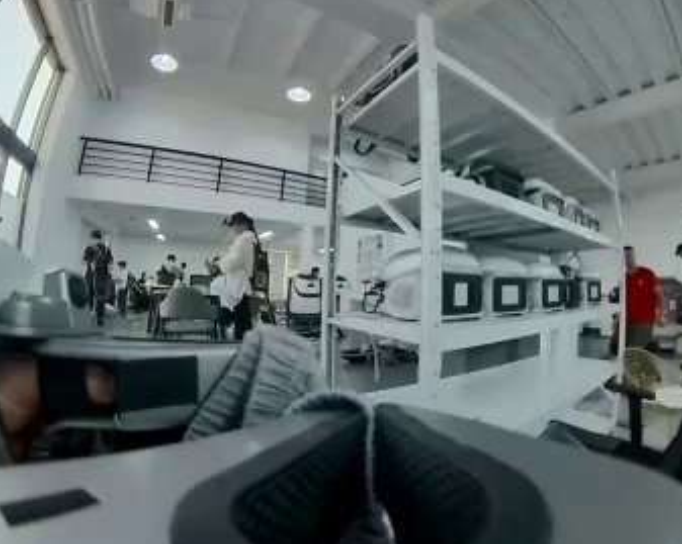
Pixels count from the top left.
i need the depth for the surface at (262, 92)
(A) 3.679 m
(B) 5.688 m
B

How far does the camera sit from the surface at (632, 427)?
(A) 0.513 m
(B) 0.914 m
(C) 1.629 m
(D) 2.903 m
B

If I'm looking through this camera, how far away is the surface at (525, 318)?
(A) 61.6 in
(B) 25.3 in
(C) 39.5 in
C

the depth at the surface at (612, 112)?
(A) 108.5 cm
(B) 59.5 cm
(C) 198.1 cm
C

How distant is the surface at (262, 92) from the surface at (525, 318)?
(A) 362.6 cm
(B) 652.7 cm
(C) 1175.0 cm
B

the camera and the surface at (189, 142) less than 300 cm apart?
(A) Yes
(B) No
B

